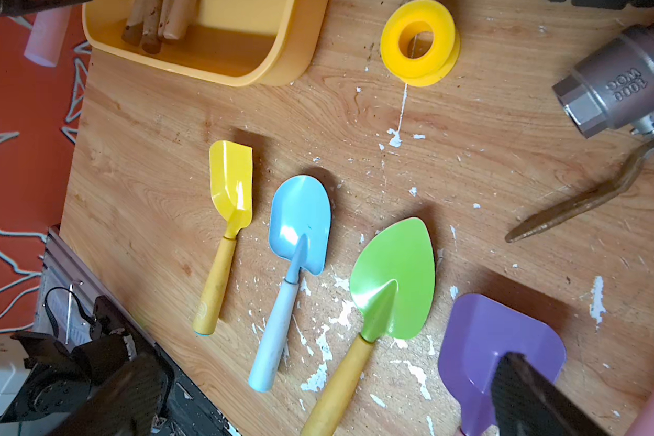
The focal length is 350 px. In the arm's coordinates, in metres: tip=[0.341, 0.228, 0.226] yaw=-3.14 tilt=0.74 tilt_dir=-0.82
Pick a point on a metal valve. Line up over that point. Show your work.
Metal valve: at (628, 79)
Where the gripper would land: (473, 258)
Error right in the picture: about 0.089 m
Error up in the picture: about 0.105 m
Picture right, in the arm's axes = (cos(yaw), sin(yaw)) = (cos(-3.14), sin(-3.14)) = (-1.000, -0.002)
Picture up, in the arm's axes = (-sin(yaw), cos(yaw)) = (0.002, -1.000)
Move = error right * picture right + error up * picture up = 0.089 * (-1.000, -0.002) + 0.105 * (0.002, -1.000) = (-0.089, -0.105) m
Target = tip + move = (0.341, 0.228) + (-0.089, -0.105) = (0.252, 0.123) m
Distance to move = sqrt((-0.089)^2 + (-0.105)^2) = 0.138 m
Lined up to begin with (within 0.02 m)? 0.138 >= 0.02, so no
